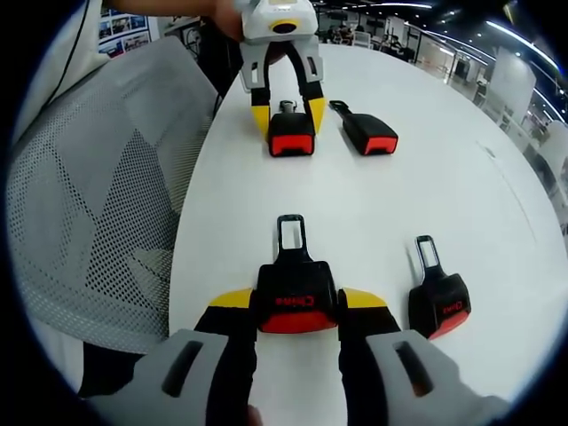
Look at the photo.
> What depth would a depth sensor at the camera report for the point at column 357, row 208?
17.1cm
> In this image, which is closer: the point at column 311, row 130 or the point at column 246, row 294?
The point at column 246, row 294
> What distance separates the point at column 192, row 224 from the point at column 143, row 140?
12.1cm
